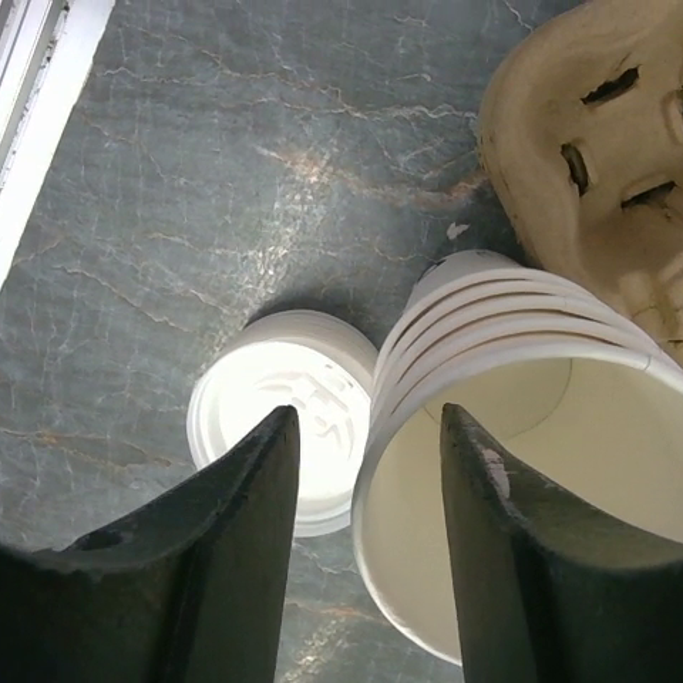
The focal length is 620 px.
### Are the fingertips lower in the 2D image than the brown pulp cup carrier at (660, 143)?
Yes.

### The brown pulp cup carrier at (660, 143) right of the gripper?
Yes.

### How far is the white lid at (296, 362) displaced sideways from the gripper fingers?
Left 3.1 cm.

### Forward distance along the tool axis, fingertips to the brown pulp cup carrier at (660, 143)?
Approximately 13.1 cm.

